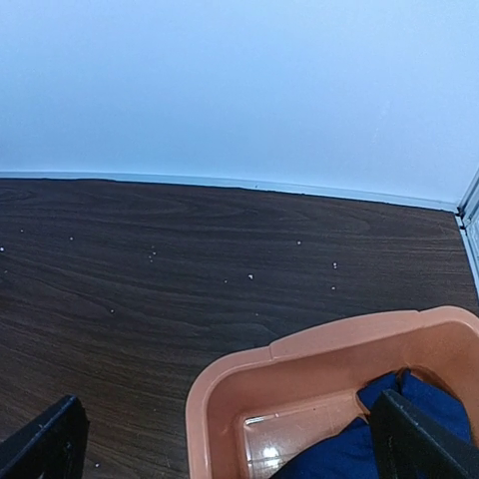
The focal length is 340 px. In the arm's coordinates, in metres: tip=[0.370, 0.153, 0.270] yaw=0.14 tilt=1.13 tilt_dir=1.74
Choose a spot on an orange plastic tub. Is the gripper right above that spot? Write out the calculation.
Orange plastic tub: at (262, 403)
Spot straight below the gripper: (247, 462)
Offset right in the picture ≈ 0.017 m
Offset up in the picture ≈ 0.058 m
Picture right, in the arm's axes = (cos(yaw), sin(yaw)) = (cos(0.14), sin(0.14)) = (0.990, 0.140)
Picture up, in the arm's axes = (-sin(yaw), cos(yaw)) = (-0.140, 0.990)
Move = offset right * picture right + offset up * picture up = 0.017 * (0.990, 0.140) + 0.058 * (-0.140, 0.990) = (0.009, 0.060) m
New position = tip + move = (0.370, 0.153) + (0.009, 0.060) = (0.379, 0.213) m
Length of the move = sqrt(0.009^2 + 0.060^2) = 0.061 m
Lined up (within 0.02 m)? 0.061 >= 0.02, so no
